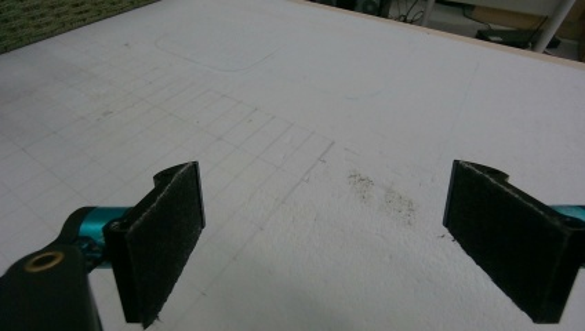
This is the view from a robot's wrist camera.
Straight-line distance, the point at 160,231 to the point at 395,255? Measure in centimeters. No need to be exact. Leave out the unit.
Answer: 14
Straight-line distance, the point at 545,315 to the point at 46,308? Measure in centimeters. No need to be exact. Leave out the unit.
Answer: 10
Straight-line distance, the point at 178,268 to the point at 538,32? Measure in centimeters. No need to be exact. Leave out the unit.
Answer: 251
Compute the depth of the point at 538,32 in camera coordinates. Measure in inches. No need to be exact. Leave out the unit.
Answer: 73
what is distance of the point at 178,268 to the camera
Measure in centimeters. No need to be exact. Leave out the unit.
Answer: 8
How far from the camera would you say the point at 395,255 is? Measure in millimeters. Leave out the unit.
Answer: 170
